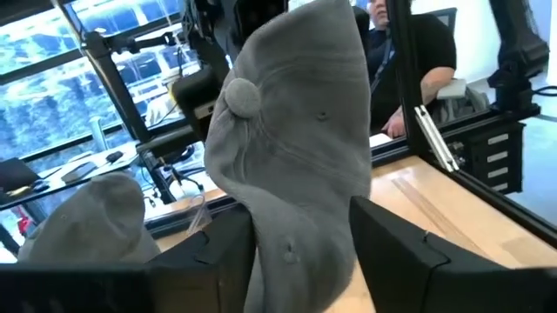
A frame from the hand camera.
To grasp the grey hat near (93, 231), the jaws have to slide left.
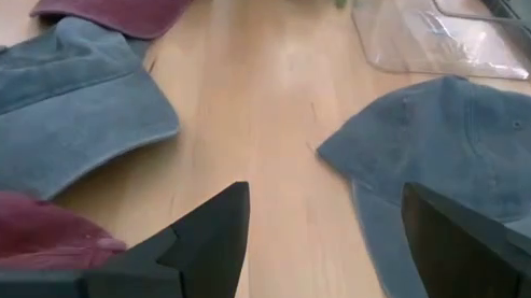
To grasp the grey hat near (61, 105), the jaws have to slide left.
